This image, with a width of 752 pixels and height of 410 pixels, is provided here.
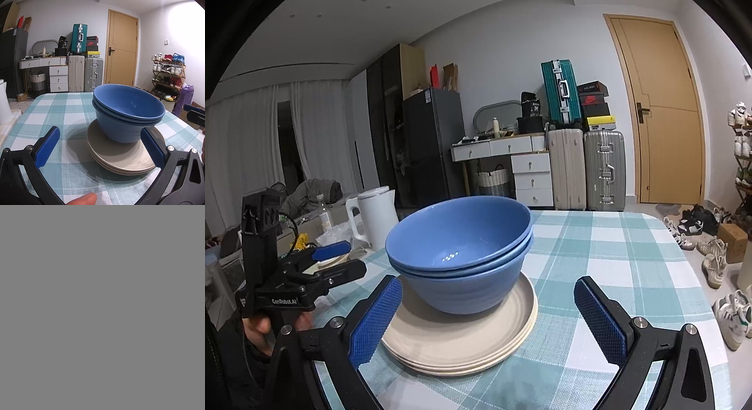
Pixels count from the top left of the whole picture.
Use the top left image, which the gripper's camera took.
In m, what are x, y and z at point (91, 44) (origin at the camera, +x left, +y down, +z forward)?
(0.279, -1.474, 2.127)

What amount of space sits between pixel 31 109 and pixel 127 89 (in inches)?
19.36

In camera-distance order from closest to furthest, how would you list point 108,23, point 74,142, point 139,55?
point 74,142 → point 108,23 → point 139,55

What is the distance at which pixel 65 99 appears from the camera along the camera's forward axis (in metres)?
0.59

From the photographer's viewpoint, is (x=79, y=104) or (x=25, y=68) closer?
(x=79, y=104)

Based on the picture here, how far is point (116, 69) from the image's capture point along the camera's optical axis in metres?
3.00

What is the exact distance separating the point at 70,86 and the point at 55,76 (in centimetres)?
43.0

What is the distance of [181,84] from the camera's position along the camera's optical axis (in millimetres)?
1549

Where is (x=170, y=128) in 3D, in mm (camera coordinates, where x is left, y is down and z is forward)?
(-327, 126, 367)

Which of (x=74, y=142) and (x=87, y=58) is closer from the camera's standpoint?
(x=74, y=142)

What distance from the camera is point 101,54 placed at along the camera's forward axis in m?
2.59

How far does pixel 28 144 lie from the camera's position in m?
0.22

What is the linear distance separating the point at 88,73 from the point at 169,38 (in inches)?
95.58

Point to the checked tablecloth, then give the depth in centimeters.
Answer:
[55, 113], 42.2 centimeters

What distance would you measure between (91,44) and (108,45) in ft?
2.21

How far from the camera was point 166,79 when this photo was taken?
6.486 ft

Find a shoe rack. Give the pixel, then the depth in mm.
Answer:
(168,73), 1781 mm

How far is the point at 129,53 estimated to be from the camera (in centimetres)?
289.0

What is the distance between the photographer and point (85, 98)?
65.1cm
